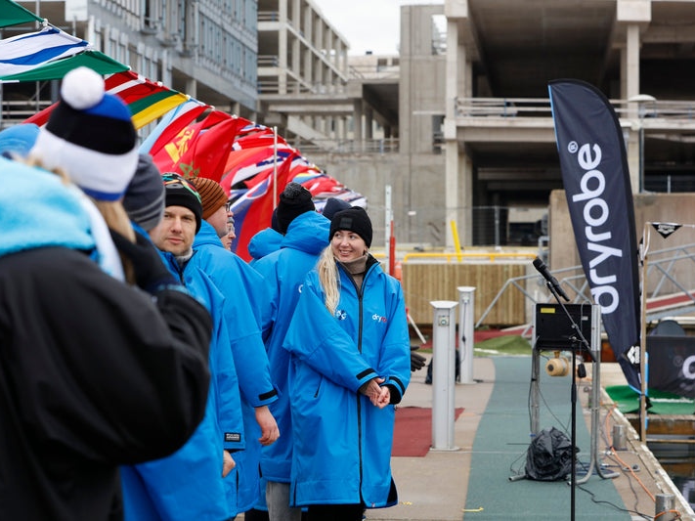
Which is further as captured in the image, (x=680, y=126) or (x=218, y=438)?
(x=680, y=126)

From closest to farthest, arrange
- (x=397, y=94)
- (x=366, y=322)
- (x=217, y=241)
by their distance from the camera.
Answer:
(x=217, y=241) → (x=366, y=322) → (x=397, y=94)

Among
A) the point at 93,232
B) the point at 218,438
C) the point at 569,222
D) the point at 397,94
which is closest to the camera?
the point at 93,232

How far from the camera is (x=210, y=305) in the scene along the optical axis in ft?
11.2

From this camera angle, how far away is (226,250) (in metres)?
3.99

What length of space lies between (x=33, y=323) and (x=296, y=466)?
10.7ft

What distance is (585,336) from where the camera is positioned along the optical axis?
304 inches

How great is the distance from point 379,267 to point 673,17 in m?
37.9

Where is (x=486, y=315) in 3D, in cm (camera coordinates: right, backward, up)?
(369, -2386, -146)

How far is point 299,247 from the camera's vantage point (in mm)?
5535

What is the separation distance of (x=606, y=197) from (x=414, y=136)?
44088mm

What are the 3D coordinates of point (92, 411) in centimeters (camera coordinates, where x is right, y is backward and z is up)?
(-47, -165, -28)

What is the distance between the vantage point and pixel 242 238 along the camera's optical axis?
991 centimetres

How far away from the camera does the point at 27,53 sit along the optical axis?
5.47 metres

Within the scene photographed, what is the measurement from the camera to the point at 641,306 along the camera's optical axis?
379 inches

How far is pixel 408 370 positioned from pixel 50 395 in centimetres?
328

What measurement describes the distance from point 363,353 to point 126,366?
3178 mm

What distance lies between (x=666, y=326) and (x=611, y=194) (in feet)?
27.7

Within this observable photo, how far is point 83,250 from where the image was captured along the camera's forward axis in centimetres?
172

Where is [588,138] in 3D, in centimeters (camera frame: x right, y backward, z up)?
(251, -931, 127)

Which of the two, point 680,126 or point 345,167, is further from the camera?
point 345,167

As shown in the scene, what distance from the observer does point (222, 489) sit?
288cm

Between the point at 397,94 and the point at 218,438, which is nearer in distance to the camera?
the point at 218,438
